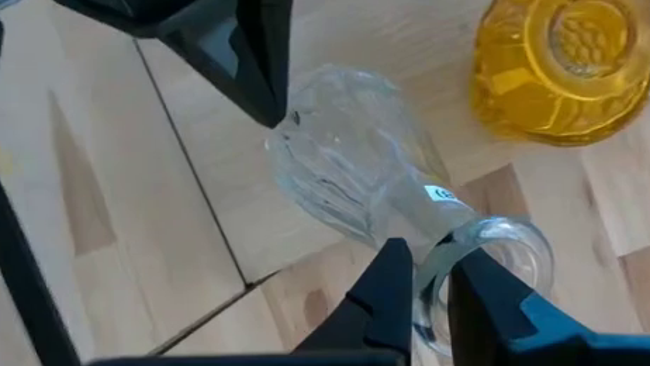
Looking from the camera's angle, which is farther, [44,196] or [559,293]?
[44,196]

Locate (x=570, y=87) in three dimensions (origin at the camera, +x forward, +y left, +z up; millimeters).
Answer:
(149, -85, 33)

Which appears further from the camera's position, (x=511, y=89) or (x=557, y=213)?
(x=557, y=213)

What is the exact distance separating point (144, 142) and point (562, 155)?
28.1 cm

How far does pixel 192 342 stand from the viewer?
1.065ft

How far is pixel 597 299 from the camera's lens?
0.907 ft

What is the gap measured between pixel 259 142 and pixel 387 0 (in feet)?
0.36

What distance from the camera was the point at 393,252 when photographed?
93 mm

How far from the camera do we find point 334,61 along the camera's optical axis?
10.30 inches

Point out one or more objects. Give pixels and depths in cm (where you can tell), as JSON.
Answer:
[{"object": "tilted clear vase", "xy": [343, 180]}, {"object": "yellow vase", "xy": [569, 54], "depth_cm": 14.8}]

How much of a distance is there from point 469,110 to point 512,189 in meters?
0.07

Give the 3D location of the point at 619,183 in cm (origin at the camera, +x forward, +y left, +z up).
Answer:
(27.4, -19.1, -0.1)

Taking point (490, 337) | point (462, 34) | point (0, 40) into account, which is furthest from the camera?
point (462, 34)

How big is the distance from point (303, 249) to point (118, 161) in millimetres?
155

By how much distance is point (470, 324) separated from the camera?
0.07m

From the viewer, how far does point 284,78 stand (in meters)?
0.17

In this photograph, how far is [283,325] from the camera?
31.3 centimetres

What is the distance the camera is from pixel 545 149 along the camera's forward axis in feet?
0.93
